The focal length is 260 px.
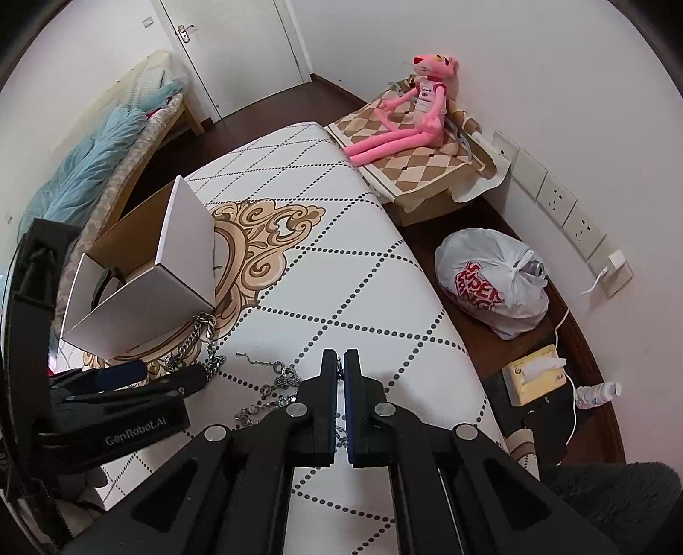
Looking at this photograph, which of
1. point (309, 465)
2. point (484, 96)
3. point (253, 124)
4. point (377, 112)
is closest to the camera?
point (309, 465)

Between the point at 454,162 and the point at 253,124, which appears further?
the point at 253,124

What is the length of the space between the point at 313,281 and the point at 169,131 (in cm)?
255.2

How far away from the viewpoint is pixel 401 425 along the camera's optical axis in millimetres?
70

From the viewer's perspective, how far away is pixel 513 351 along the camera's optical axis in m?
0.510

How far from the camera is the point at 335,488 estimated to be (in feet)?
0.404

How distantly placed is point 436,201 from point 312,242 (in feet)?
1.574

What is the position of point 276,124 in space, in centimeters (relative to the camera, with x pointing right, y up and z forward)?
(-39.9, 105.8, 139.8)

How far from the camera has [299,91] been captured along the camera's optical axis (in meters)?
1.696

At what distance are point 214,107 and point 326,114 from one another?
1201 mm

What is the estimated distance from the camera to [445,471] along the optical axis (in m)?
0.063

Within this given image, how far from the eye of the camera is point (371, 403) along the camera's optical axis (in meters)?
0.086

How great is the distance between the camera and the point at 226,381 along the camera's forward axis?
17.1 cm

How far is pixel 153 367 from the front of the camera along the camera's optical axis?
19.1 cm

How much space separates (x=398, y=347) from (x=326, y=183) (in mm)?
177

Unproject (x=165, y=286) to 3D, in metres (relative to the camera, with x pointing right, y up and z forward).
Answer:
(-0.125, 0.003, 0.160)

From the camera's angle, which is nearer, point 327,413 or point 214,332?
point 327,413

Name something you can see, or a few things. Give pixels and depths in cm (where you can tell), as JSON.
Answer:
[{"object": "pink plush toy", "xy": [430, 127], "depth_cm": 48.1}, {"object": "white plastic bag", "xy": [495, 282], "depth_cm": 42.9}, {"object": "thin silver necklace", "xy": [273, 384]}, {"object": "tissue box", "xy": [535, 384], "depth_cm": 40.1}, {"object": "blue blanket", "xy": [94, 171]}]
